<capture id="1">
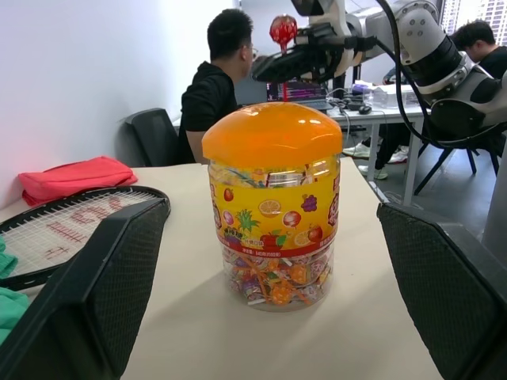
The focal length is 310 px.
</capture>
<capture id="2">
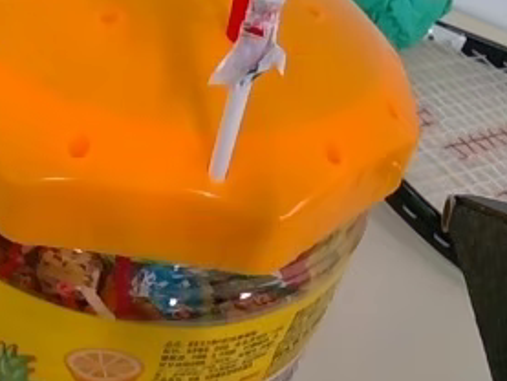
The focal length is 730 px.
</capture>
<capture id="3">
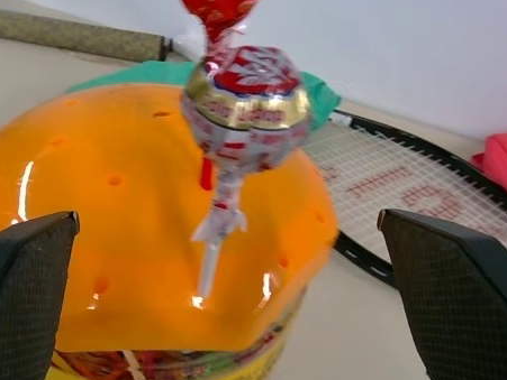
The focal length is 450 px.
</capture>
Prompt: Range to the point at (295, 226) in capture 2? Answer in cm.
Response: 16.4 centimeters

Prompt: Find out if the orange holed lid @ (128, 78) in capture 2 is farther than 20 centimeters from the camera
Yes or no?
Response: No

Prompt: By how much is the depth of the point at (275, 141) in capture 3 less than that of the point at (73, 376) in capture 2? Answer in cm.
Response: 8.7 centimeters

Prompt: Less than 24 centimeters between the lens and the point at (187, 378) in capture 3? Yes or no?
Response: Yes

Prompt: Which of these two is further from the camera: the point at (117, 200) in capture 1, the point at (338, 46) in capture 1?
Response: The point at (117, 200) in capture 1

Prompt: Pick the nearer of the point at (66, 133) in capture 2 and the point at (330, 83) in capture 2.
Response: The point at (66, 133) in capture 2

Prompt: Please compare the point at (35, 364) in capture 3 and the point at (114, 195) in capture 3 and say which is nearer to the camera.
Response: The point at (35, 364) in capture 3

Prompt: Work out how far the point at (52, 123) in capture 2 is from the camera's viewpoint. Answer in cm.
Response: 15.5 centimeters

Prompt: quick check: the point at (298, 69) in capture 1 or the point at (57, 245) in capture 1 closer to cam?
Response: The point at (298, 69) in capture 1

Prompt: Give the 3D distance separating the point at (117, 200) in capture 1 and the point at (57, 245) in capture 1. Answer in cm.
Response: 15.8 centimeters

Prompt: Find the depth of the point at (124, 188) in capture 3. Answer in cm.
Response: 14.4 centimeters

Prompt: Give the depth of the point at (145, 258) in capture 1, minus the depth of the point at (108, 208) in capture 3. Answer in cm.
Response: -5.8 centimeters

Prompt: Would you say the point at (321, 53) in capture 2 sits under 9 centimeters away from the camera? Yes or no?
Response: No

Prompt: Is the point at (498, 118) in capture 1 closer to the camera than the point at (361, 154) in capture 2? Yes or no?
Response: No

